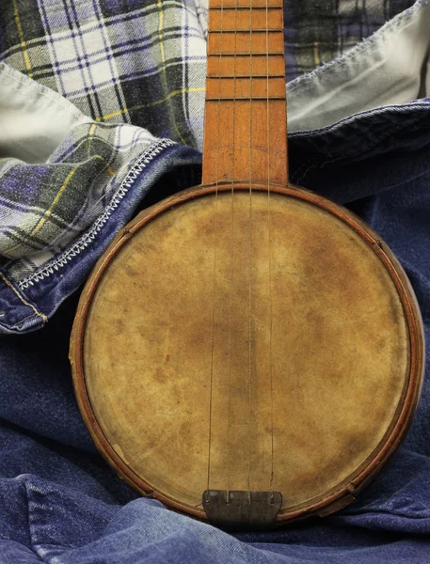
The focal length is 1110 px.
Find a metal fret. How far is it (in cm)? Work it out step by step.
Position in the image: (245, 98)
Endpoints: (205, 99), (285, 97)
Apparent size = √((285 − 205)² + (99 − 97)²) = 80 px
Real size ≈ 4.3 cm
Distance from the camera = focal length × real size ÷ apparent size = 1110 × 4.3 ÷ 80 = 59.7 cm
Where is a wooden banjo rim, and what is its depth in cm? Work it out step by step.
Position in the image: (411, 323)
Endpoints: (75, 323), (422, 371)
Apparent size = √((422 − 75)² + (371 − 323)²) = 350 px
Real size ≈ 18.0 cm
Distance from the camera = focal length × real size ÷ apparent size = 1110 × 18.0 ÷ 350 = 57.1 cm
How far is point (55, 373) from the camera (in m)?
0.662
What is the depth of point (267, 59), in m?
0.611
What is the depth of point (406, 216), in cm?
74.8
